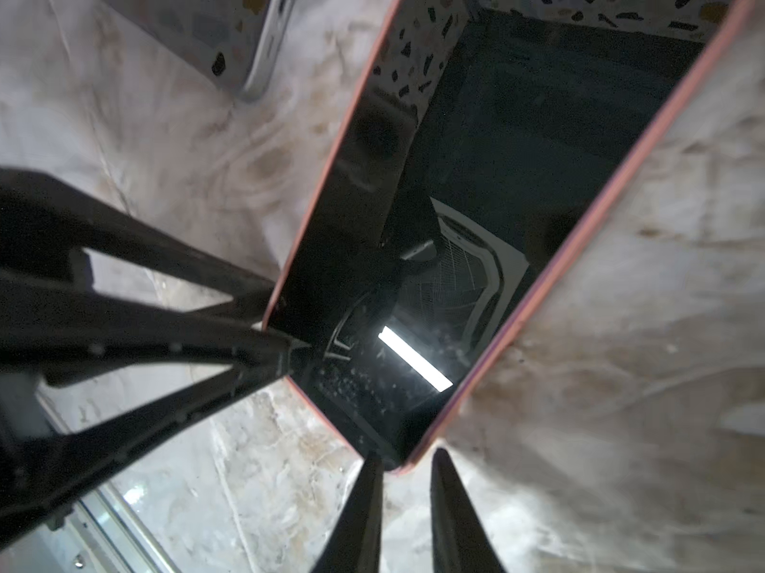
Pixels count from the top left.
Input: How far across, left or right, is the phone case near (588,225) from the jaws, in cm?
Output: 4.6 to the right
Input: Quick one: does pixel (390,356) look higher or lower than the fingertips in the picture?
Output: higher
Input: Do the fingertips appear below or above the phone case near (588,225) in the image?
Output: below
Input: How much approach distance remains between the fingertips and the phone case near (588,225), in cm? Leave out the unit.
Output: 1.6
